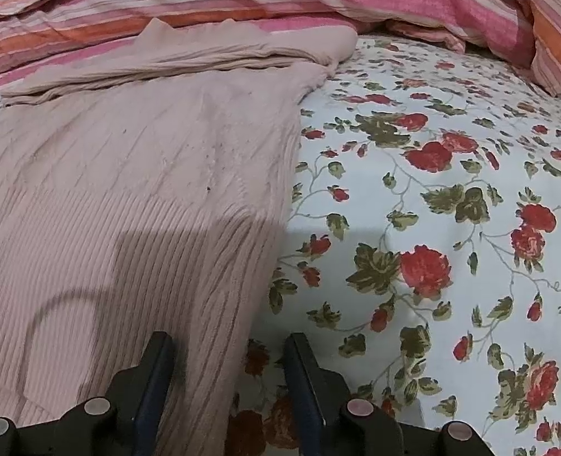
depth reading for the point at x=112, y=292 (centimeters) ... 11.6
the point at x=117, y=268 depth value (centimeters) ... 12.0
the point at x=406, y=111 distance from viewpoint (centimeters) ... 18.9
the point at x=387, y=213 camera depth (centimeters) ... 13.4
